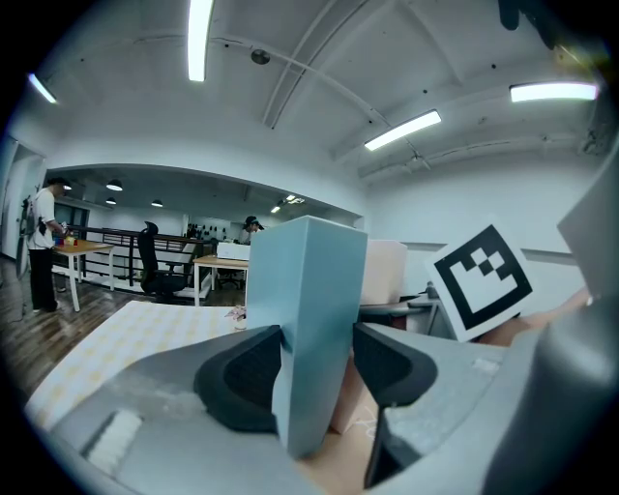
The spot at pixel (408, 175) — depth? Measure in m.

2.68 m

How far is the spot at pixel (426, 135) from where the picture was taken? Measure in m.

1.76 m

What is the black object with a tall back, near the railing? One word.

Chair

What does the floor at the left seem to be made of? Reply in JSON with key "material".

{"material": "wood"}

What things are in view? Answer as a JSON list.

["light blue box", "gripper", "black and white marker", "checked cloth", "tables", "office chair", "people", "ceiling lights", "railing"]

